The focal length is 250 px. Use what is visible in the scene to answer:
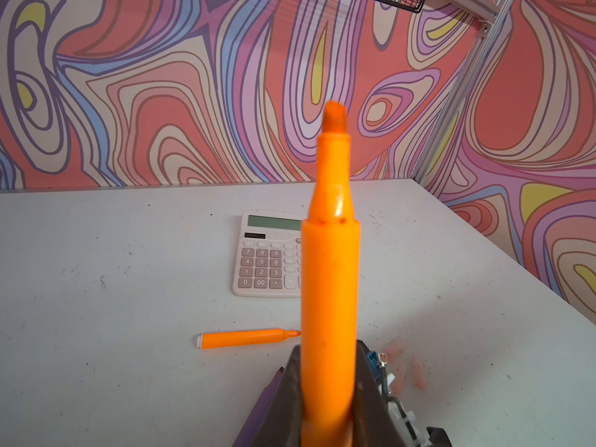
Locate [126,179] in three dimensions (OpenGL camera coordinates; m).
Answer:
(-0.331, 0.081, -0.526)

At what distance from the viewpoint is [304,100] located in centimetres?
57.1

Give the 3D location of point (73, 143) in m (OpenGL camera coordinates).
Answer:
(-0.375, 0.127, -0.464)

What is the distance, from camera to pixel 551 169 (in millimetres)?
529

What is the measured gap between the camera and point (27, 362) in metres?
0.27

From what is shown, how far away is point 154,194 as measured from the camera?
1.647 ft

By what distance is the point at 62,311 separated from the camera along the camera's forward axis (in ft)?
1.03

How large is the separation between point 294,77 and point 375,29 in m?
0.21

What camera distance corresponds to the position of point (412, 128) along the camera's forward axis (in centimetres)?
74.0

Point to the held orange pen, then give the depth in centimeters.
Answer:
(329, 270), 6.4 centimeters

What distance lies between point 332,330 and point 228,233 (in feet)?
1.34

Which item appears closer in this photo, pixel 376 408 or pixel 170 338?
pixel 376 408

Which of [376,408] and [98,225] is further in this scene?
[98,225]

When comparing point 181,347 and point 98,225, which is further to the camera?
point 98,225

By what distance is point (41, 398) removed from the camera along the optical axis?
253 mm

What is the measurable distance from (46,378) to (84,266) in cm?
13.5

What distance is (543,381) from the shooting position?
1.110 feet

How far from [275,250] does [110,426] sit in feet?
0.81
